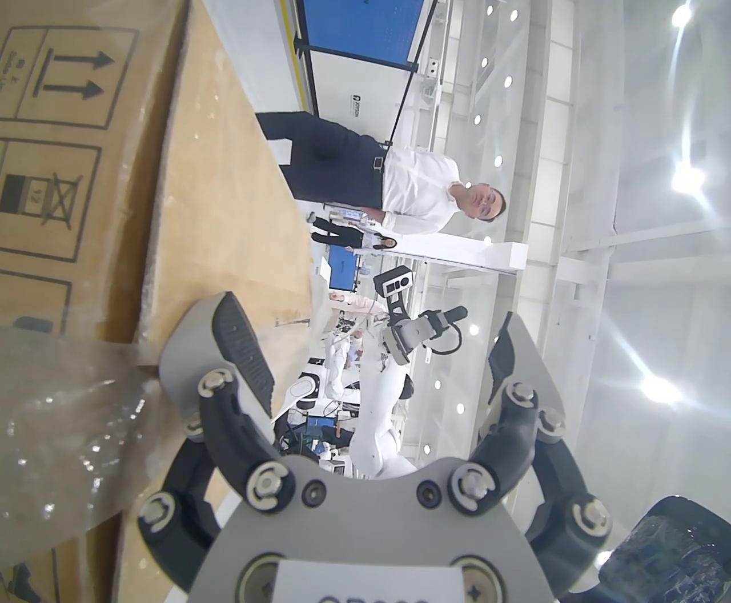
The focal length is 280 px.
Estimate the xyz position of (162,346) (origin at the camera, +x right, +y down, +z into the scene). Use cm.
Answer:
(-6.8, 1.4, 8.5)

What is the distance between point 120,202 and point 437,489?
108 mm

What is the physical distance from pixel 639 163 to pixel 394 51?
12.511 ft

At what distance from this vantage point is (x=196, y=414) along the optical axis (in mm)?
78

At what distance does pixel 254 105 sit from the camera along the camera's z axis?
1.794 metres

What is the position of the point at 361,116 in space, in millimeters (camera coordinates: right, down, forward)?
(-155, -2220, 3210)

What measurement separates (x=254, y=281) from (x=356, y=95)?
3509mm

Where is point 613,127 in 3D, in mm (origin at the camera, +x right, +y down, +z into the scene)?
(3682, -2695, 3889)

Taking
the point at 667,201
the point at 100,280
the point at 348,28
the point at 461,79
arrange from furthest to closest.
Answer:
the point at 461,79
the point at 667,201
the point at 348,28
the point at 100,280

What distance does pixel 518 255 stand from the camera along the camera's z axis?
15.274 feet

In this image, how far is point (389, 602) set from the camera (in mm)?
44

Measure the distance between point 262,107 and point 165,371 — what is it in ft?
8.032

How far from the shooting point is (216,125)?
10.2 centimetres

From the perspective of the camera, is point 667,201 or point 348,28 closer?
point 348,28

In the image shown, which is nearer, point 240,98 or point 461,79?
point 240,98

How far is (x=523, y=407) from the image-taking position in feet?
0.251

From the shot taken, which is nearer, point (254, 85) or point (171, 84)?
point (171, 84)

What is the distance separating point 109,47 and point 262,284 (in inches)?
4.92

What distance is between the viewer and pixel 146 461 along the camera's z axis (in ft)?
0.272

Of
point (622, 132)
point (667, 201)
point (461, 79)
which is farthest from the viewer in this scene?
point (461, 79)

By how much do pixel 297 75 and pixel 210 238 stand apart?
3301mm

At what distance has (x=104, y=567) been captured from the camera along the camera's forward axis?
0.071m

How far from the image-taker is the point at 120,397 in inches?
2.87
